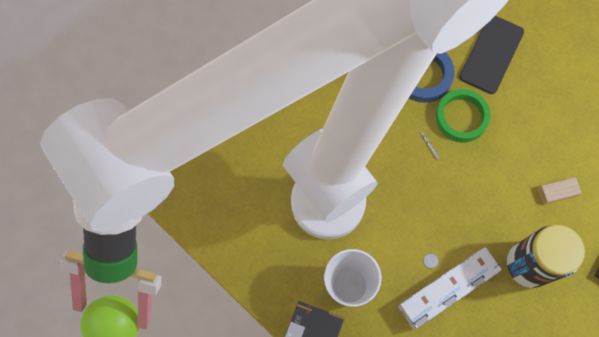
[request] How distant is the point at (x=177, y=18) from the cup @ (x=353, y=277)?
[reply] 58 inches.
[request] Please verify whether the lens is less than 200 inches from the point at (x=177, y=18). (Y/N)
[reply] Y.
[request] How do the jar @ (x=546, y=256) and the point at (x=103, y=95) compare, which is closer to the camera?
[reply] The jar @ (x=546, y=256).
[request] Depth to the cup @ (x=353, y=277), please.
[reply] 44 inches.
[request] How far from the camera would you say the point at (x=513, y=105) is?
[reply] 48 inches.
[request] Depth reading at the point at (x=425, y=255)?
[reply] 45 inches.
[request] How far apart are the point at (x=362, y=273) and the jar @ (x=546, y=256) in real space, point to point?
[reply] 12 inches.
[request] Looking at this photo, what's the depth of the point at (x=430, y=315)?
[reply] 42 inches.
